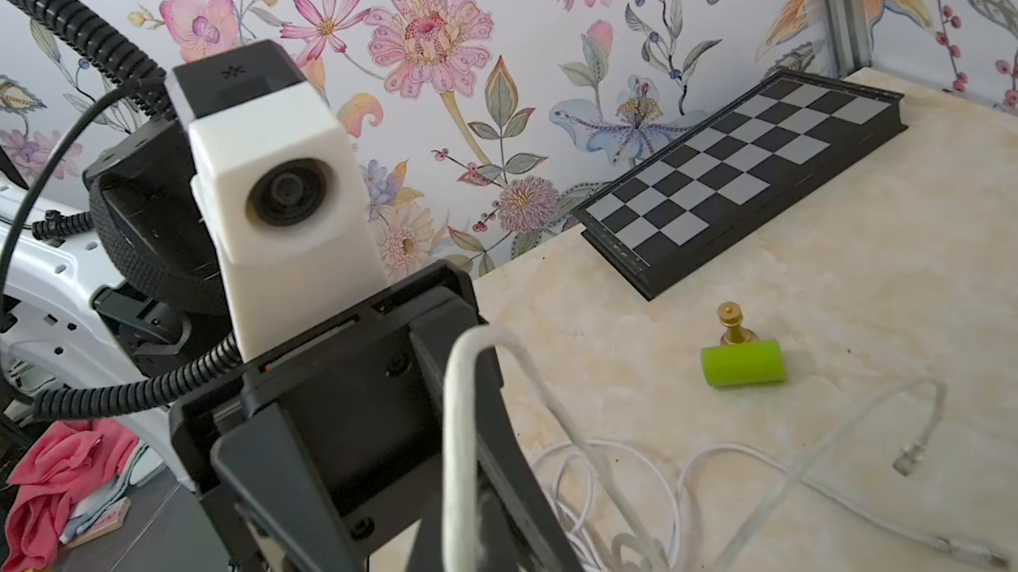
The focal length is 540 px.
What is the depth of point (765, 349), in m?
0.43
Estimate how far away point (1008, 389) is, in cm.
35.1
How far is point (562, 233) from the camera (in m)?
0.80
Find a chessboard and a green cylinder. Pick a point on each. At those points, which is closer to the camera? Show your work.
Chessboard: at (803, 126), depth ≈ 58.4 cm
Green cylinder: at (732, 363), depth ≈ 43.7 cm
Comparison: 43.7 < 58.4
Closer: green cylinder
